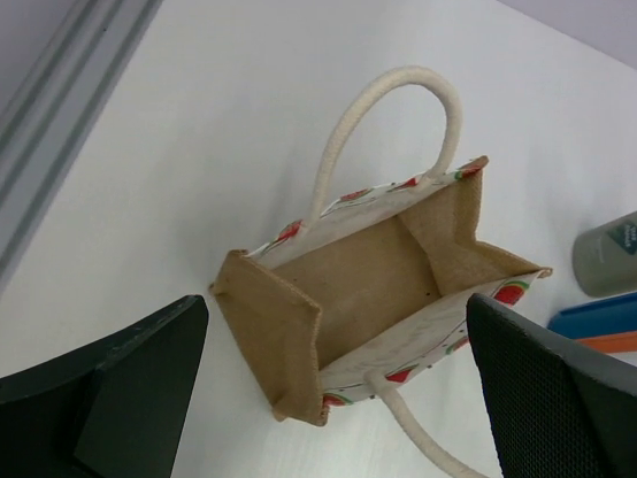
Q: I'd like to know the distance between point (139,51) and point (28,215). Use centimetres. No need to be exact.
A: 20 centimetres.
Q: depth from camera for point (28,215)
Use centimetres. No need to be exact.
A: 42 centimetres.
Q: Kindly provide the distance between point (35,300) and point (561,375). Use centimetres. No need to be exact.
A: 42 centimetres.
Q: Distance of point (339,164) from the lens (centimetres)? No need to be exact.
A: 50 centimetres.
